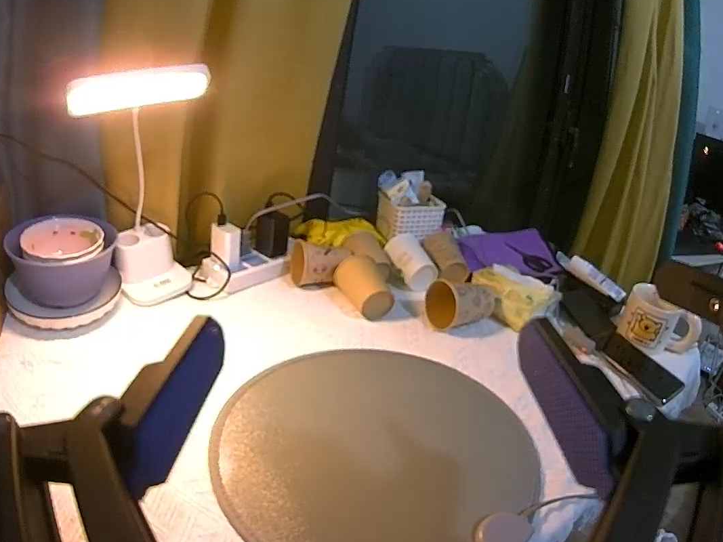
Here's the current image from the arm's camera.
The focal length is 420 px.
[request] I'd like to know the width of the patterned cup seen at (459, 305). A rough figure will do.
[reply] About 61 mm
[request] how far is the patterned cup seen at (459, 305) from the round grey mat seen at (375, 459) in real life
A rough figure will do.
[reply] About 258 mm
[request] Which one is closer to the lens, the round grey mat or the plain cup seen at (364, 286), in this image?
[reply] The round grey mat
